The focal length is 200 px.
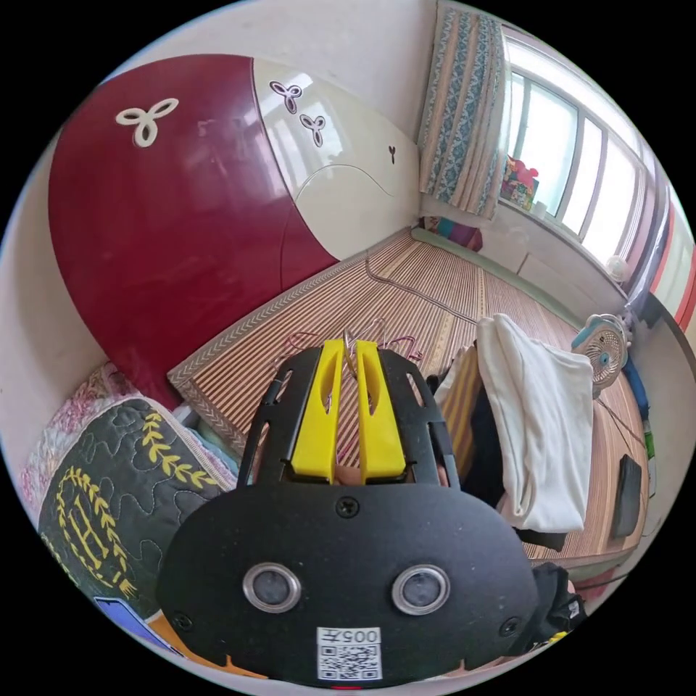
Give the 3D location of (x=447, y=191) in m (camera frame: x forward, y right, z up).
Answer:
(1.259, 0.804, 1.323)

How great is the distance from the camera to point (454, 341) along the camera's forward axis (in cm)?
67.4

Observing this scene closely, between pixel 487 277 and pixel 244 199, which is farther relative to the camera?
pixel 487 277

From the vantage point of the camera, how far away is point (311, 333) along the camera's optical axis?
1.891ft

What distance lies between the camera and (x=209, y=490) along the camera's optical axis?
175mm

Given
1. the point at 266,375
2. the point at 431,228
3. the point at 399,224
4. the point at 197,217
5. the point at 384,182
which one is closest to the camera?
the point at 197,217

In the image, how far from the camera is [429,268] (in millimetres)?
1062

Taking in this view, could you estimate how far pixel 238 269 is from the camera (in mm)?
359

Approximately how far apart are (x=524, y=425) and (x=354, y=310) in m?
0.60

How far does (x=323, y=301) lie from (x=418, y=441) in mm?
639

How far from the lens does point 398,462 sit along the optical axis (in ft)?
0.21

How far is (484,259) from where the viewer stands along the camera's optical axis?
1.44 meters

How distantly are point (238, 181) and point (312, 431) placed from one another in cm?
42.3

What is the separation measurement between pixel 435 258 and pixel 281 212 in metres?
1.12

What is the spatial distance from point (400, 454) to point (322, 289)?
0.65 metres

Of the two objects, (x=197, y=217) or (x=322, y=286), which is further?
(x=322, y=286)

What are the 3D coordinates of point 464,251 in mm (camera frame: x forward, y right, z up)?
(1450, 966, 850)

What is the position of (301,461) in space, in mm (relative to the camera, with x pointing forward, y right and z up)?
(64, -17, -38)

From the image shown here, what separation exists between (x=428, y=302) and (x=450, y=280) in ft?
1.16

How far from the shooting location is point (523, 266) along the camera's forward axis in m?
1.36

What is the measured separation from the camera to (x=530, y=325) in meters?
0.86

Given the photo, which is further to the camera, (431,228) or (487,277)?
(431,228)

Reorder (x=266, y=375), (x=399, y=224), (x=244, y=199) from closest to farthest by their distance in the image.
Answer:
1. (x=244, y=199)
2. (x=266, y=375)
3. (x=399, y=224)
